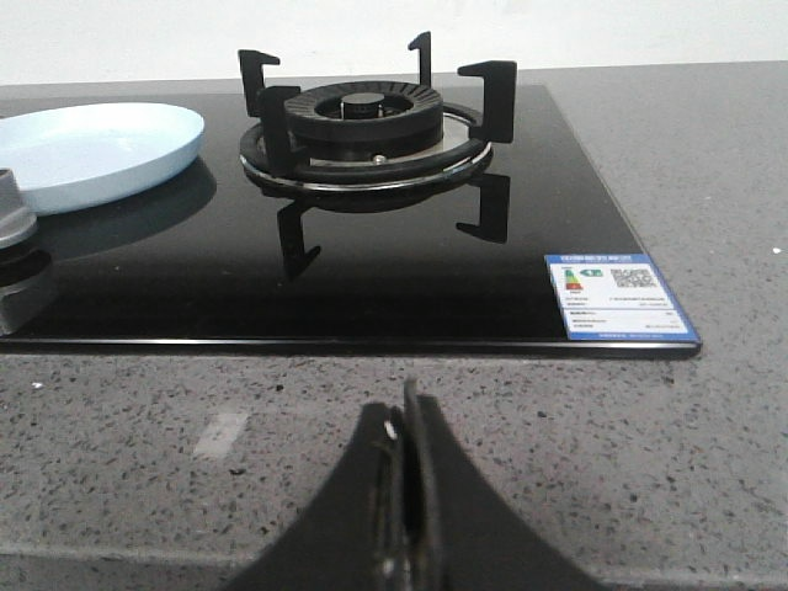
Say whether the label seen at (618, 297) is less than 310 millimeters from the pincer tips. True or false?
true
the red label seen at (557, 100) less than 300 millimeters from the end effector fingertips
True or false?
no red label in this image
